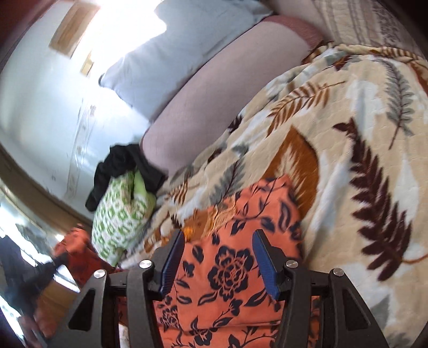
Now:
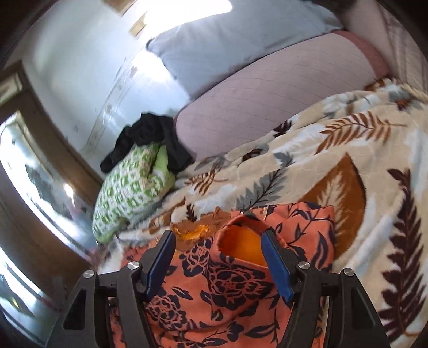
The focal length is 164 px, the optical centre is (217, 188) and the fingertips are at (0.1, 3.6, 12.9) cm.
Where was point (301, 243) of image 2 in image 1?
[266, 213]
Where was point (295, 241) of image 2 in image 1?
[261, 212]
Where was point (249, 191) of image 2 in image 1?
[218, 187]
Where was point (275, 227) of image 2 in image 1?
[243, 208]
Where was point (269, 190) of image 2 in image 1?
[234, 180]
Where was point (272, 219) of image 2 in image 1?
[240, 203]
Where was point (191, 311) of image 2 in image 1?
[187, 309]
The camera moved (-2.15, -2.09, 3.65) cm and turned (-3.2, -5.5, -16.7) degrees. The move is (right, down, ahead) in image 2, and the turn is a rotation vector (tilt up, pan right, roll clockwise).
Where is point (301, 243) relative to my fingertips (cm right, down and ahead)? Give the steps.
Same point in image 1: (266, 213)
Lens distortion: too large to triangulate
Depth by eye: about 15.4 cm
Right of the camera: about 9.1 cm
Down from the camera: about 6.0 cm
From the fingertips = (right, down, depth) - fingertips = (9.1, 6.0, 15.4) - (0.1, 3.6, 12.9) = (9.0, 2.4, 2.5) cm
Between the fingers? no
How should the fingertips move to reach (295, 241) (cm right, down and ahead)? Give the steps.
Same point in image 1: (261, 212)
Lens distortion: too large to triangulate
Depth by eye: about 16.1 cm
Right of the camera: about 8.8 cm
Down from the camera: about 5.9 cm
From the fingertips = (right, down, depth) - fingertips = (8.8, 5.9, 16.1) - (0.1, 3.6, 12.9) = (8.7, 2.3, 3.2) cm
Between the fingers? no
